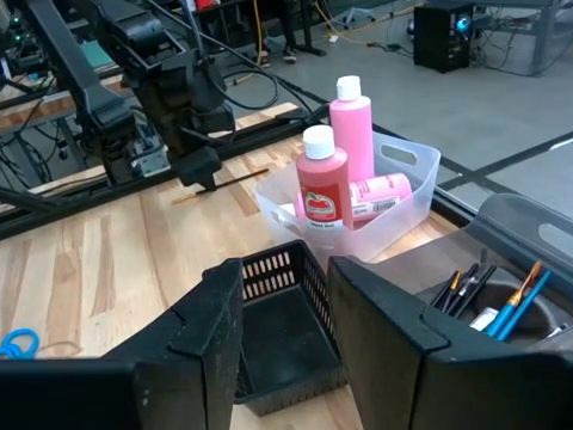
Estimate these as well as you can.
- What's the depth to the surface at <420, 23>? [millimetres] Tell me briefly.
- The camera is separated from the surface at <420, 23> by 3495 mm.
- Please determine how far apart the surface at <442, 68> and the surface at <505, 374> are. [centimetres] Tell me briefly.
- distance from the surface at <442, 68> to the surface at <505, 374> is roughly 389.0 cm
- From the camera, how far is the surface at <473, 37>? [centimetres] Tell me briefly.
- Looking through the camera, the surface at <473, 37> is about 347.0 cm away.
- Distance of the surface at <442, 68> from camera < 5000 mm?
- yes
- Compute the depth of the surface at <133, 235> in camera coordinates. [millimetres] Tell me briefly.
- Along the camera's viewing axis, the surface at <133, 235> is 575 mm out.
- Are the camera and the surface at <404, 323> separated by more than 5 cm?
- yes
